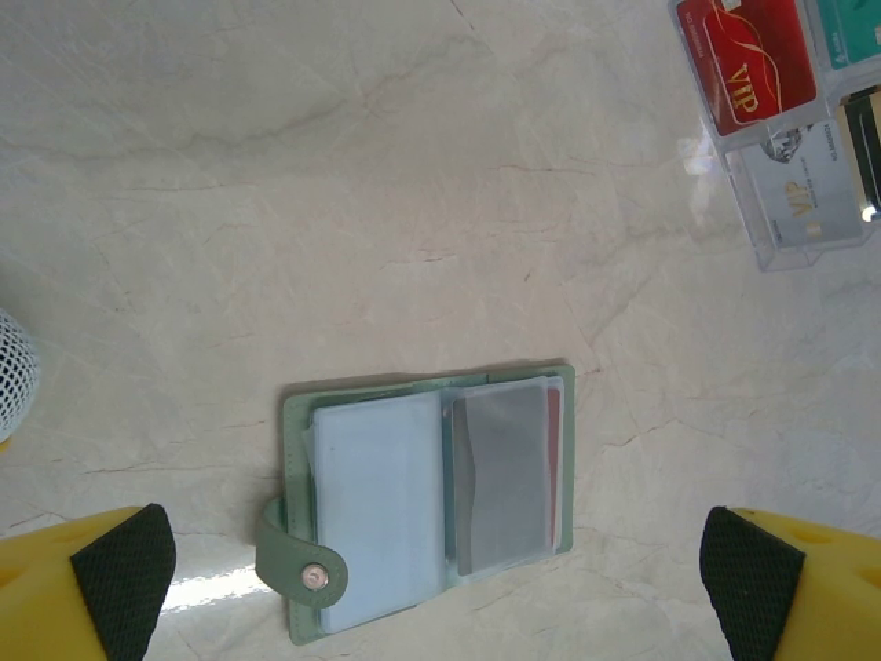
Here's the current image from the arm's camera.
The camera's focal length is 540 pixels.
Along where the gripper points, the separation between its tips and the grey card at x=503, y=475 is 13.6 cm.
To grasp the grey card at x=503, y=475, the jaws have to slide right.
